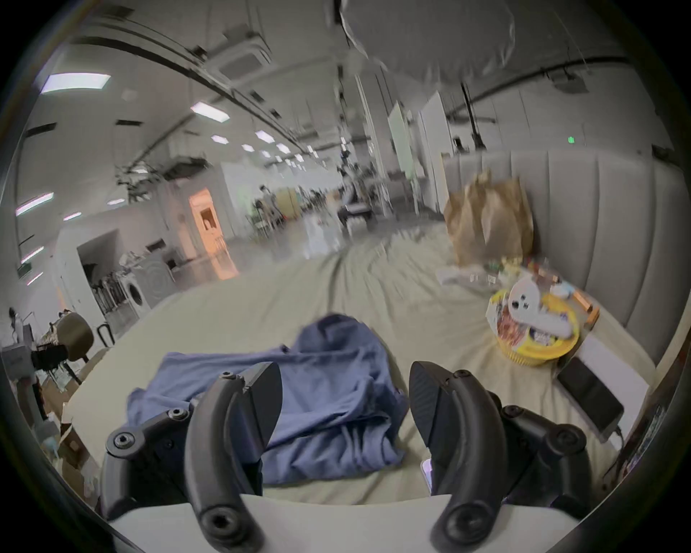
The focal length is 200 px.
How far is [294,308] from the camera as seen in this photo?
0.588 m

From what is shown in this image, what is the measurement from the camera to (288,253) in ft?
11.074

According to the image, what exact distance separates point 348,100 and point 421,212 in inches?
205.71

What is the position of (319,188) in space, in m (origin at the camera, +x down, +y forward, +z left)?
(-3.151, 6.807, 0.959)

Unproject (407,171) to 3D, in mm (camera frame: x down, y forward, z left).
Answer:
(-1923, 3321, -1121)

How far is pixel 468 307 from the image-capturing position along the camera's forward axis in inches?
15.86

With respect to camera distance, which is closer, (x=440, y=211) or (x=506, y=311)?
(x=506, y=311)

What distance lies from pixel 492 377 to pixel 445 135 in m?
2.741

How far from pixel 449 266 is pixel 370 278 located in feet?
0.832

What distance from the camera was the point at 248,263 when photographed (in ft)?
11.529

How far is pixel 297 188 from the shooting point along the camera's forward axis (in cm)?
666.4

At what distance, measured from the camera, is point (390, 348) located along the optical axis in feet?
1.215

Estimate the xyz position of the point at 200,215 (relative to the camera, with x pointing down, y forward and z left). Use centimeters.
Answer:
(-219.9, 597.6, 525.7)

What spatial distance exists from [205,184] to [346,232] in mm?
5926

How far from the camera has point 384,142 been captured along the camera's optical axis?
4.748m

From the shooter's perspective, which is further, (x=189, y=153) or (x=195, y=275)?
(x=189, y=153)

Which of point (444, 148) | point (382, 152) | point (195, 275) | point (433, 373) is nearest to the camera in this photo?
point (433, 373)

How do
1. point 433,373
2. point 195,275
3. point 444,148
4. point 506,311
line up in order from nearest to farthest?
point 433,373, point 506,311, point 444,148, point 195,275

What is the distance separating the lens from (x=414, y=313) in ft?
1.451

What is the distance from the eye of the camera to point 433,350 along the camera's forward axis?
33.5 cm

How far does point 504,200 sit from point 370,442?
2.023ft

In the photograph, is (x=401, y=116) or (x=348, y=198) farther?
(x=348, y=198)

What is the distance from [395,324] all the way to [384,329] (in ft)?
0.097
